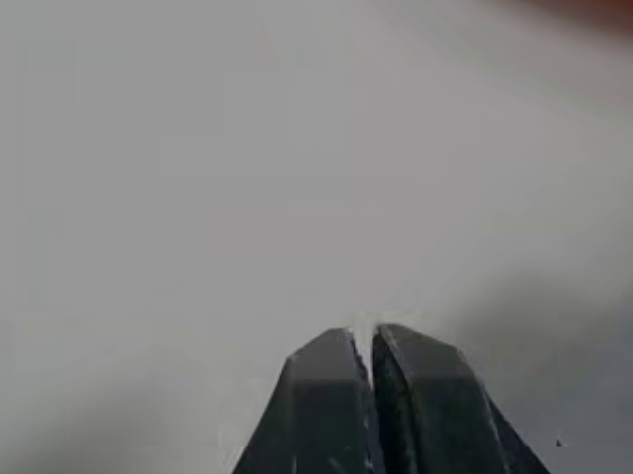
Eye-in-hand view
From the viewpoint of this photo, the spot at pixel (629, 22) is 9 inches away.
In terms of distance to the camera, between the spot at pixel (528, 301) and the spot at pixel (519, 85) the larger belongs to the spot at pixel (519, 85).
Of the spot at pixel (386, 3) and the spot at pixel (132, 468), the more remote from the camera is the spot at pixel (386, 3).
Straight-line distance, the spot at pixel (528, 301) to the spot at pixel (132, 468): 3 inches.
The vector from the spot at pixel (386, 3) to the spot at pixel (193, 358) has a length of 4 inches.
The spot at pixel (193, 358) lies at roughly 6 inches from the camera.
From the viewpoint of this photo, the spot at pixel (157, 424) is 6 inches away.
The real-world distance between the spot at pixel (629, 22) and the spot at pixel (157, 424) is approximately 6 inches.
